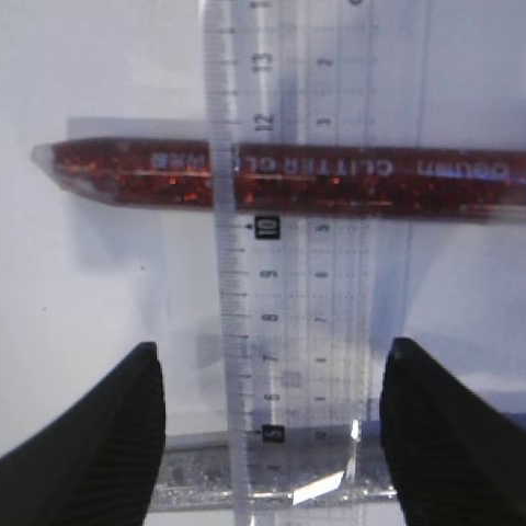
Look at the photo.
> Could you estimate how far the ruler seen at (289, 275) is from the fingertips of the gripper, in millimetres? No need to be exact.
19 mm.
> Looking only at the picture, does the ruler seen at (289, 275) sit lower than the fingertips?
No.
